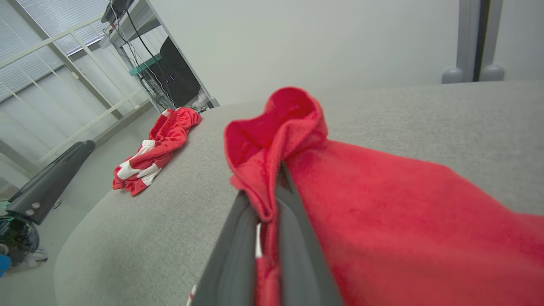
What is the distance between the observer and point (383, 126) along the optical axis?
0.777ft

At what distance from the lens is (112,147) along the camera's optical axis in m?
2.456

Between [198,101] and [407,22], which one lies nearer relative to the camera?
[407,22]

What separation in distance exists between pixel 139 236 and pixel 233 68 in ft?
2.427

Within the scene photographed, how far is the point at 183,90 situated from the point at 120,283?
6.163ft

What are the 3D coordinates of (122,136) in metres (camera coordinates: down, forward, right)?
(-0.189, 2.718, -1.975)

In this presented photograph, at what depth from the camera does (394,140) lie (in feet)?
0.698

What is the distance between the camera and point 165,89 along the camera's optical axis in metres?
1.847

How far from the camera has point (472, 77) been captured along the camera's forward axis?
1.470 ft

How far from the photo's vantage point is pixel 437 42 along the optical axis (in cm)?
44.0

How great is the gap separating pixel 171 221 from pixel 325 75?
1.922ft

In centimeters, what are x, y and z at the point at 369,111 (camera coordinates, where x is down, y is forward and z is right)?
(-5.2, 27.2, 13.0)

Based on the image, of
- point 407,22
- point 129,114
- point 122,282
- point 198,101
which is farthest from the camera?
point 129,114

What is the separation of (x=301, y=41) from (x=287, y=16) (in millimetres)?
79

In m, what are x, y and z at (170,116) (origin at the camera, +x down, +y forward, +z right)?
(-0.084, 0.515, -0.252)

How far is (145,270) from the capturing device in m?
0.227

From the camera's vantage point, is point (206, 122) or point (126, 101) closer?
point (206, 122)

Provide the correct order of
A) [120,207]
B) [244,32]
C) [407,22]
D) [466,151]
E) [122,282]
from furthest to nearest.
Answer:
[244,32] → [407,22] → [120,207] → [122,282] → [466,151]

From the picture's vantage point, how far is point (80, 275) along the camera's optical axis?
272mm

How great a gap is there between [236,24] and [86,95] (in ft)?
10.084

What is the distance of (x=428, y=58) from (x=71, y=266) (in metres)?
0.796

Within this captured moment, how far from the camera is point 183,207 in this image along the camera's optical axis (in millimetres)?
275

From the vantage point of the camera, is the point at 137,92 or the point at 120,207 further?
the point at 137,92
